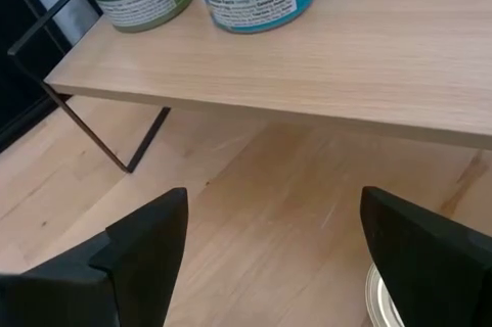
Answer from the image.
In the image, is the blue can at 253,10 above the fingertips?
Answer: yes
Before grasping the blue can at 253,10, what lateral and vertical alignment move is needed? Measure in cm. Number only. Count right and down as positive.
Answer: (0, -7)
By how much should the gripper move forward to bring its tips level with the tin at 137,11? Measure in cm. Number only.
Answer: 19
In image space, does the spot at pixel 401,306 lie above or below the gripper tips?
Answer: below
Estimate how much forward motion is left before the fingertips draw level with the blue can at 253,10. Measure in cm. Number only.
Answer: 14
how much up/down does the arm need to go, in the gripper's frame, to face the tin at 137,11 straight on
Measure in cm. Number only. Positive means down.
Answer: -7
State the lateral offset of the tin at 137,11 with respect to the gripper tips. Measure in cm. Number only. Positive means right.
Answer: -9
